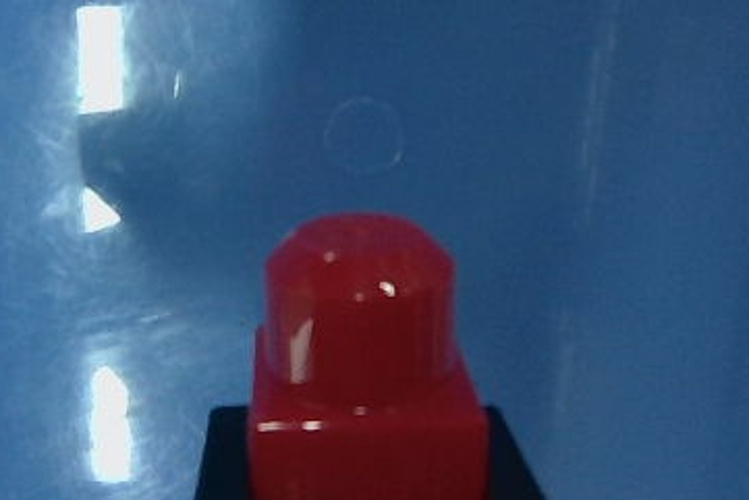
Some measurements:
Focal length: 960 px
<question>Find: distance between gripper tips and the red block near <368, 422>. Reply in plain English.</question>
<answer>The straight-line distance between the gripper tips and the red block near <368, 422> is 39 mm.</answer>
